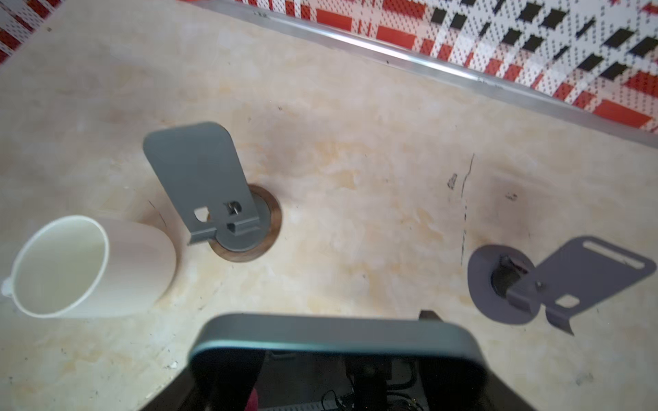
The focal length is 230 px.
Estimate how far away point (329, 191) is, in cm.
30.7
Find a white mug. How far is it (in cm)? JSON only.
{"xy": [71, 263], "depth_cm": 22.8}
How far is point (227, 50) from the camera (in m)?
0.380
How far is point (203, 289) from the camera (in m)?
0.273
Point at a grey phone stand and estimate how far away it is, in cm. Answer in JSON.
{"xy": [198, 178], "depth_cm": 20.4}
